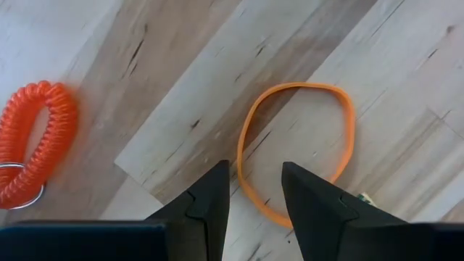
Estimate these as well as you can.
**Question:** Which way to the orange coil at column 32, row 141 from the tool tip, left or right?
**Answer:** Left.

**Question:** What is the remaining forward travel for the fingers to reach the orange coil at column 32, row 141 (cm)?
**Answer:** 0.5 cm.

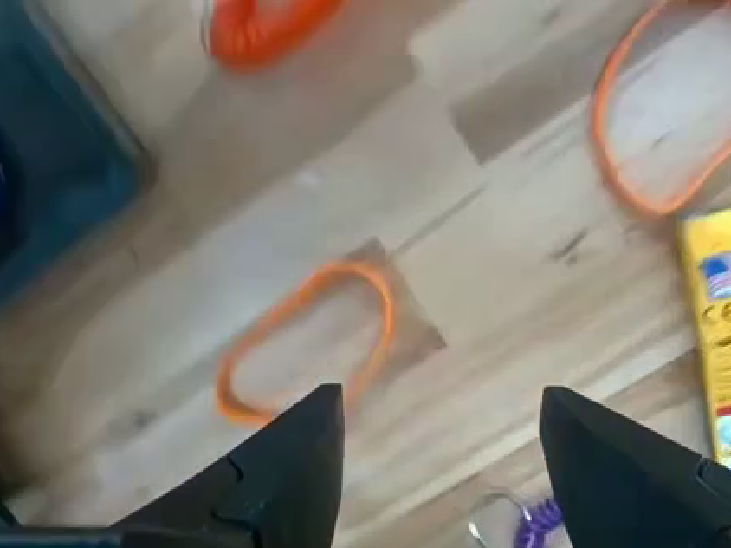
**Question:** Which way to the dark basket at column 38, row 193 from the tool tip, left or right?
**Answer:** Left.

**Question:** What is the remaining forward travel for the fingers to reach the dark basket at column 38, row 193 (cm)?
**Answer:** 9.2 cm.

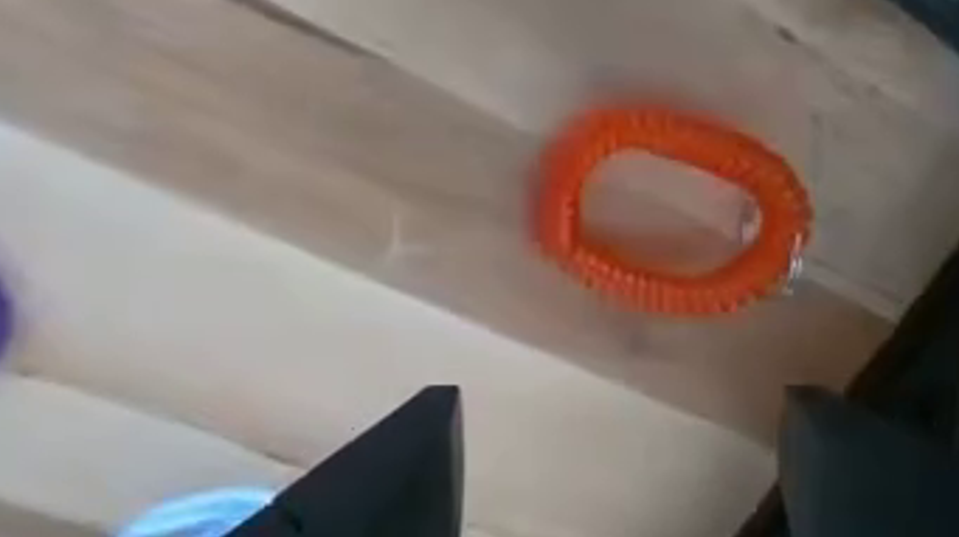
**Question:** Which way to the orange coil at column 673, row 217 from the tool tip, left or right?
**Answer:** Right.

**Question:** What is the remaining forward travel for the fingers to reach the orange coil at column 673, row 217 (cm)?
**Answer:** 10.1 cm.

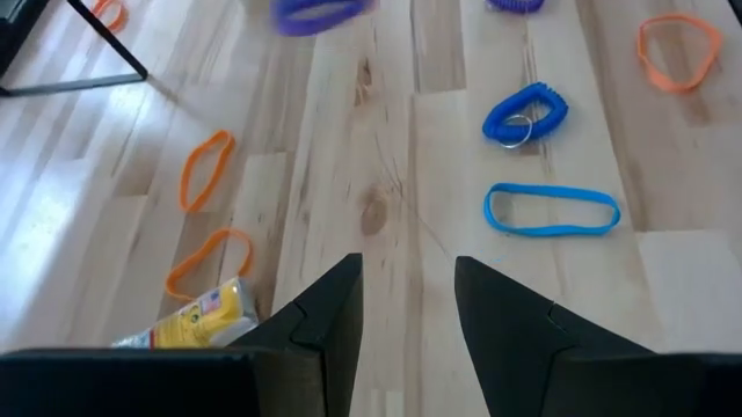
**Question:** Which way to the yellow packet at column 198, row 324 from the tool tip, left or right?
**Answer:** Left.

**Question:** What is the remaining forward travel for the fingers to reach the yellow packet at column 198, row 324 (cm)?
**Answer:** 9.3 cm.

